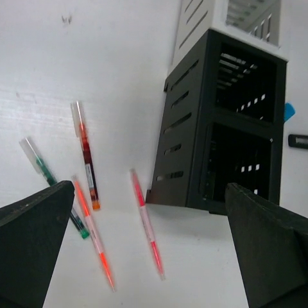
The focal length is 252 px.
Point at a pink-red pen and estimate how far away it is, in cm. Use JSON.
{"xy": [147, 225], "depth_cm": 33.3}
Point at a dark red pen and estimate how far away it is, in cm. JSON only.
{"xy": [86, 161], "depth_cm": 32.0}
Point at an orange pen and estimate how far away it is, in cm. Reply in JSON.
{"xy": [93, 234], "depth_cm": 30.9}
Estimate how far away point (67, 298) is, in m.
0.29
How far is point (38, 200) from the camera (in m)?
0.11
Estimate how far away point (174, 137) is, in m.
0.29
